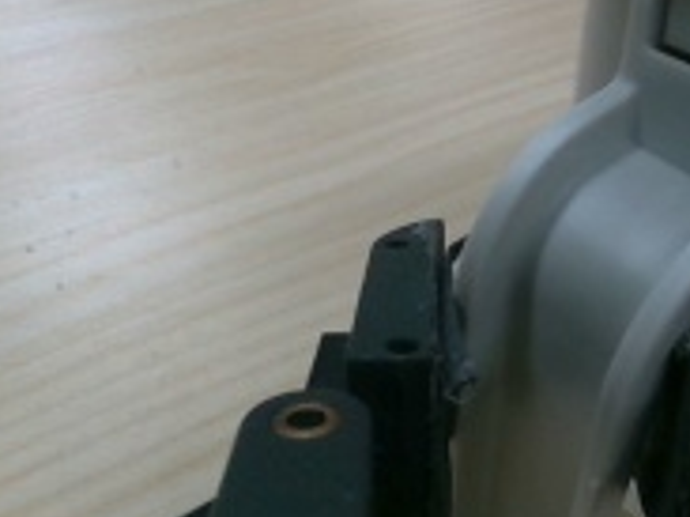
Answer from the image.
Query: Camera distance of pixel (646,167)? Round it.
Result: 0.09 m
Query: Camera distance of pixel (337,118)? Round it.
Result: 0.26 m
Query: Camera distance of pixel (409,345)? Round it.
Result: 0.08 m
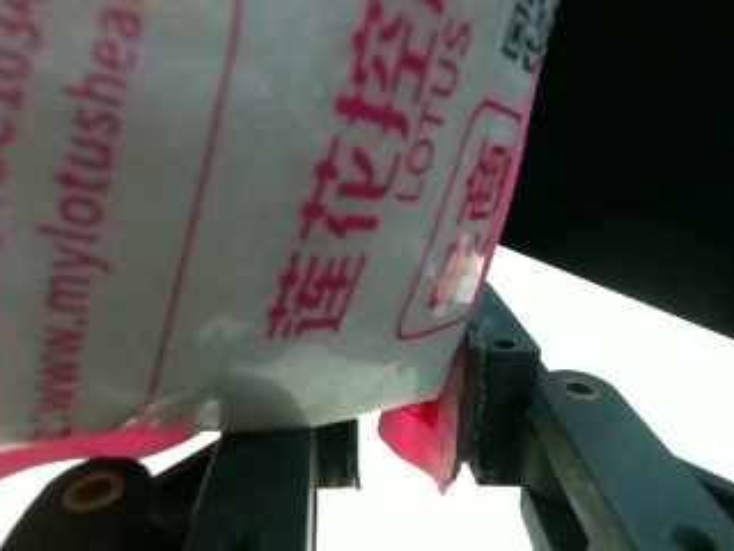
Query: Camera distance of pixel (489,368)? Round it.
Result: 0.07 m
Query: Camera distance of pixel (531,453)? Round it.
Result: 0.07 m
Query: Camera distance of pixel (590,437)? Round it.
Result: 0.06 m
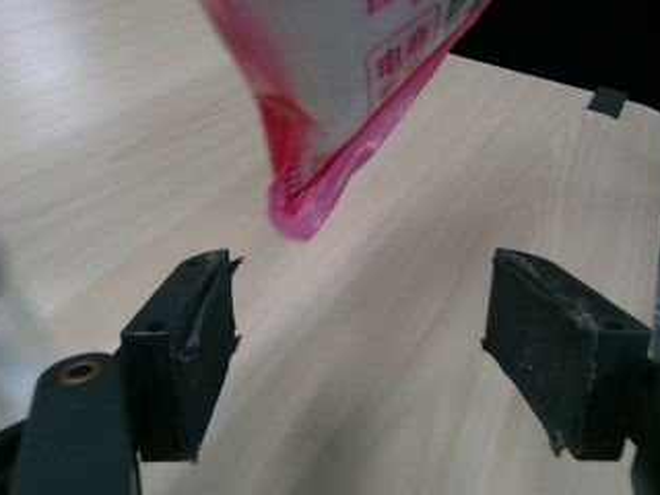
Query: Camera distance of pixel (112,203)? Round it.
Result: 0.21 m
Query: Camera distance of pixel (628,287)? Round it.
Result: 0.19 m
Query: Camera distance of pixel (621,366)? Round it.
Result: 0.07 m
